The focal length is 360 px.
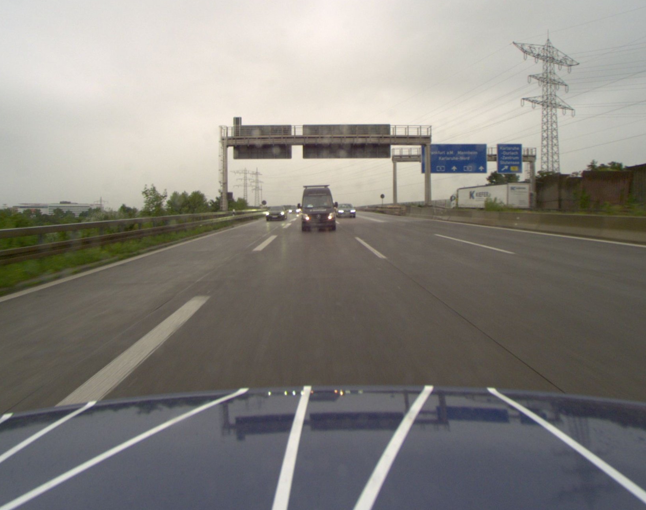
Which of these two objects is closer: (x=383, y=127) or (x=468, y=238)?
(x=468, y=238)

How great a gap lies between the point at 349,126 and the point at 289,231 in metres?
19.1

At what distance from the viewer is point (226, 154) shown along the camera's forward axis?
3446 cm

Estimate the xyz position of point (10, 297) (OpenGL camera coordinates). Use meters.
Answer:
(-6.09, -0.82, -6.90)

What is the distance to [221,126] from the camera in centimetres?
3328

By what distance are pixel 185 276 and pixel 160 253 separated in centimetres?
500

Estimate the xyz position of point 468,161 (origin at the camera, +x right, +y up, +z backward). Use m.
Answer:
(19.94, 12.95, -49.03)

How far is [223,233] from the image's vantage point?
21.5 m

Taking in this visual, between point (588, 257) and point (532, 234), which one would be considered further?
point (532, 234)

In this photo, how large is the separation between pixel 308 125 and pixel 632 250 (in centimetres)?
2986

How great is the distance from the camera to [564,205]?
46439mm

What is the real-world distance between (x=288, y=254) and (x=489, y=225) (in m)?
14.2

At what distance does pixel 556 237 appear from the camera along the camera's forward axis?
14.5 meters

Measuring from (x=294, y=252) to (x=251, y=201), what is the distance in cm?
4571

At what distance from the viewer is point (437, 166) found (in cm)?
4900

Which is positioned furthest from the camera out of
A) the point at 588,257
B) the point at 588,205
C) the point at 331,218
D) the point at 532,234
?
the point at 588,205

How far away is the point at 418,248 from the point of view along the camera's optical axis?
489 inches

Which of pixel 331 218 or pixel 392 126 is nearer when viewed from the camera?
pixel 331 218

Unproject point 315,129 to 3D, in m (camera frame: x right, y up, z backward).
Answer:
(-0.82, 12.87, -35.59)

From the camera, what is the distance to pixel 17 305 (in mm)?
6456

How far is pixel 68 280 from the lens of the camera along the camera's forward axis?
8513mm

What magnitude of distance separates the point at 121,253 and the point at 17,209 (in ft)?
39.0

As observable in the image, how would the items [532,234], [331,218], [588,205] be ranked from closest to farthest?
[532,234], [331,218], [588,205]
